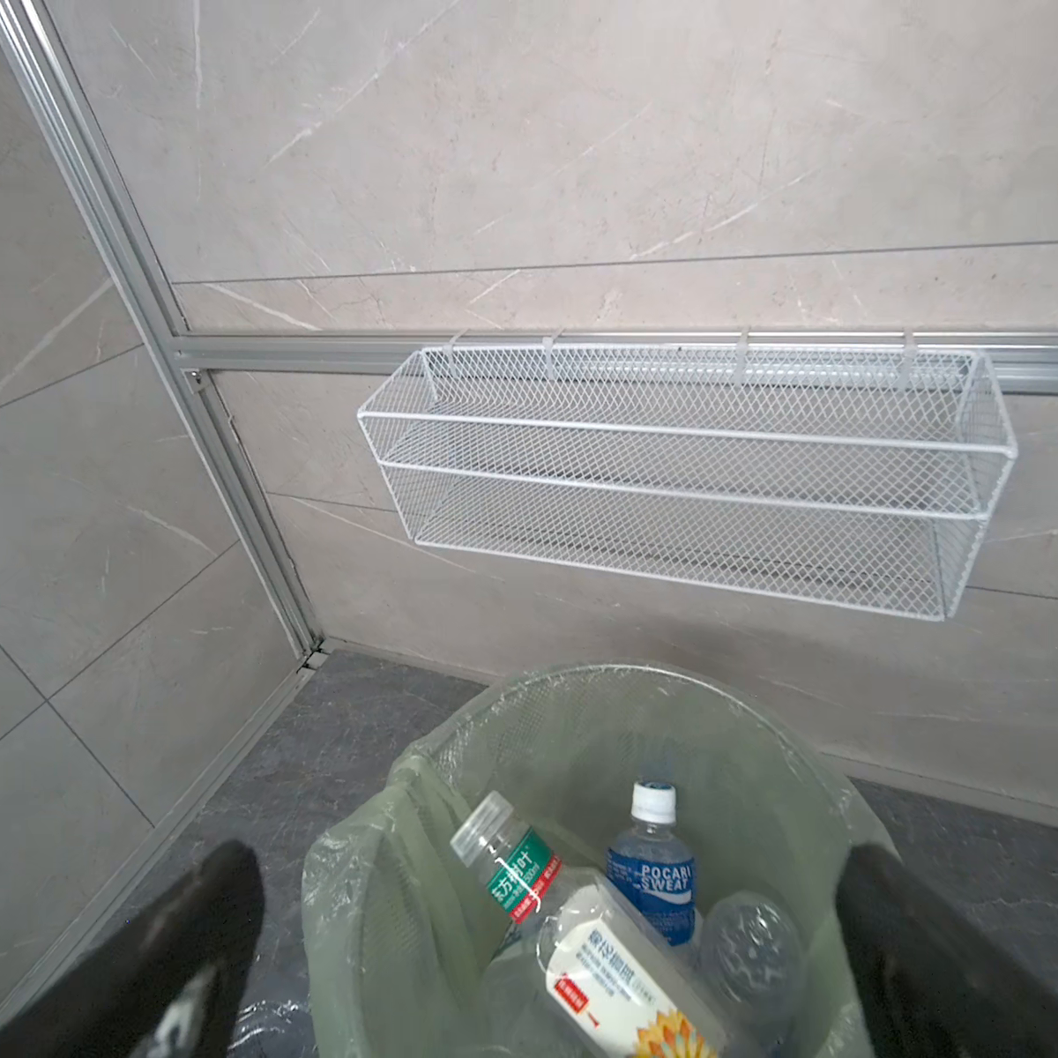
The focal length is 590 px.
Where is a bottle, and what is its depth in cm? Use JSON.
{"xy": [651, 861], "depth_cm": 39.6}
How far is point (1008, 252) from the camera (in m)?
0.366
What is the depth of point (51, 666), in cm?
60.7
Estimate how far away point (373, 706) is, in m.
0.773
